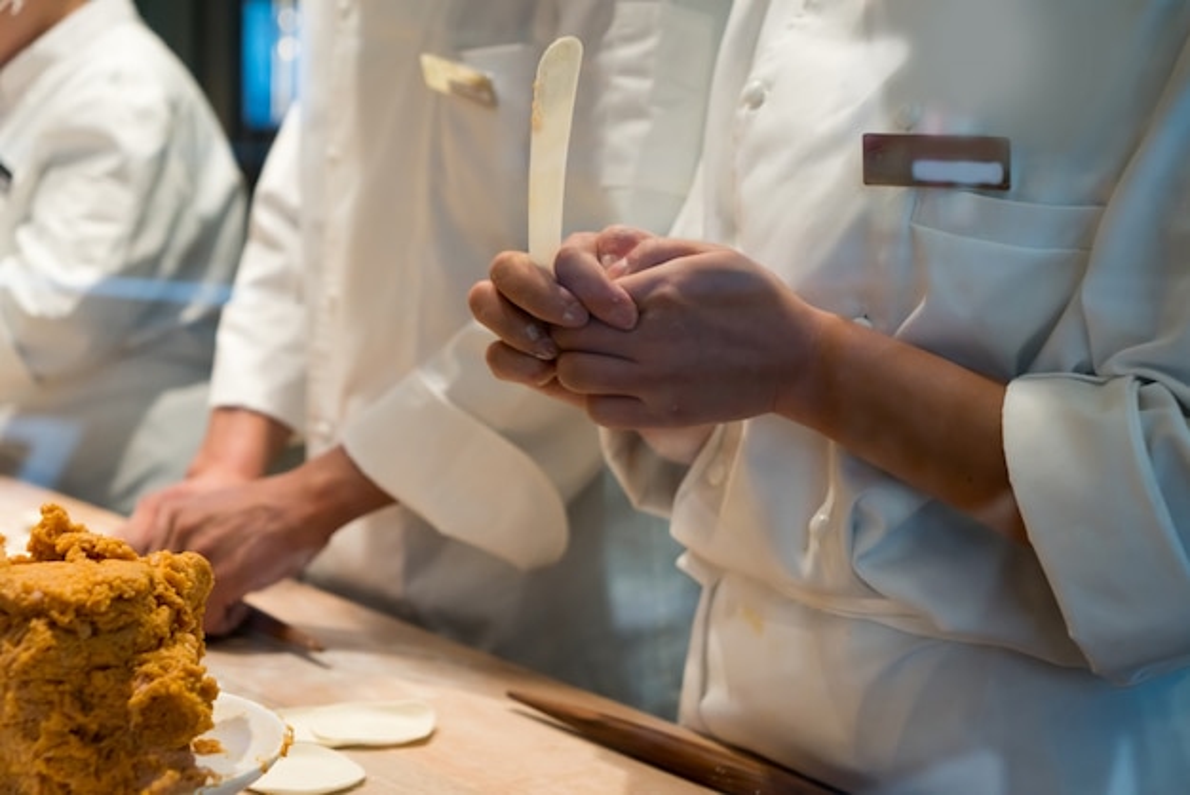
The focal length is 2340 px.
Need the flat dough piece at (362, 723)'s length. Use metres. 0.08
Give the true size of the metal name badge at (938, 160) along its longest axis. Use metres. 0.07
